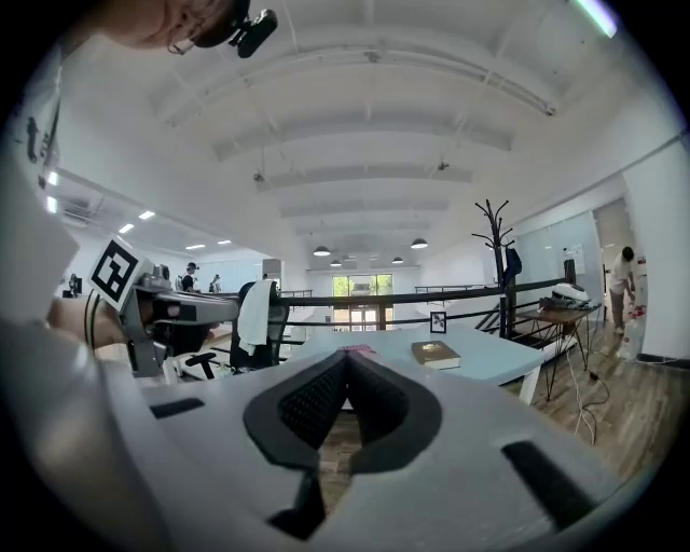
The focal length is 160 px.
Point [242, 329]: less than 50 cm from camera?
no

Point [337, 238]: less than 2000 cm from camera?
yes

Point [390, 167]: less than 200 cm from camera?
no

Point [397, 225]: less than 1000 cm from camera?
yes

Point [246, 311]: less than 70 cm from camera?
no

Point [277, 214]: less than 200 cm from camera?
no

